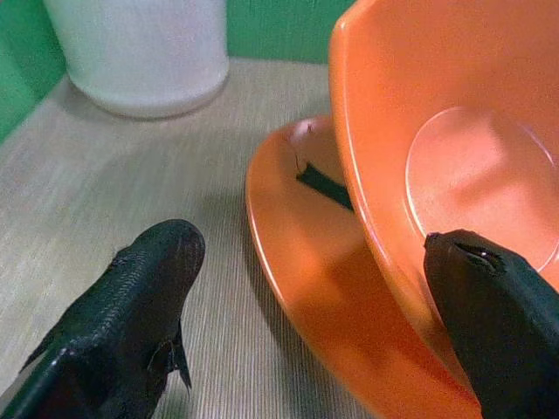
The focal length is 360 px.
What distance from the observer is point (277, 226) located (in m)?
0.166

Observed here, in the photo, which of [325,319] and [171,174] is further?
[171,174]

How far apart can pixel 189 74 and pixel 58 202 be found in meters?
0.106

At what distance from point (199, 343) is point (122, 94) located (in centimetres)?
15.5

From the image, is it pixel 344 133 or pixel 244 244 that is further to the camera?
pixel 244 244

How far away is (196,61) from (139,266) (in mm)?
180

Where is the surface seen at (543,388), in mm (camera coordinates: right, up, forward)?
(45, -31, 60)

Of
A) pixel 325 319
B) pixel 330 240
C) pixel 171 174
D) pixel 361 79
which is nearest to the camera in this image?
pixel 361 79

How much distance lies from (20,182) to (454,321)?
0.691ft

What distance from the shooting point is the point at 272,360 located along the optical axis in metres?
0.142

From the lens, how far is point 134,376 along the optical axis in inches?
2.55

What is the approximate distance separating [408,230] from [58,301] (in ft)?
0.477

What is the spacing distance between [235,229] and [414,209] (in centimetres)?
8.8

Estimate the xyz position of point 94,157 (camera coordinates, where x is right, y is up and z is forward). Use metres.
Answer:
(-0.109, 0.030, 0.205)

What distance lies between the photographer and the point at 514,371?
66 millimetres

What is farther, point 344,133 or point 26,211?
point 26,211

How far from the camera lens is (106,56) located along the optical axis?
7.64 inches

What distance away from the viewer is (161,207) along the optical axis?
0.615 feet

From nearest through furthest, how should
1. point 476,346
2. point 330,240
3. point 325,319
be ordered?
point 476,346 → point 325,319 → point 330,240

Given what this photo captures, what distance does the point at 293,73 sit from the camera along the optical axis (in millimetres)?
289

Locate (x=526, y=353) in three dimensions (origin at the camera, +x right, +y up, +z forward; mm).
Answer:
(44, -26, 63)

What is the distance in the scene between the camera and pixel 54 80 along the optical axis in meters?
0.233

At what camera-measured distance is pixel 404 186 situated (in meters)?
0.141
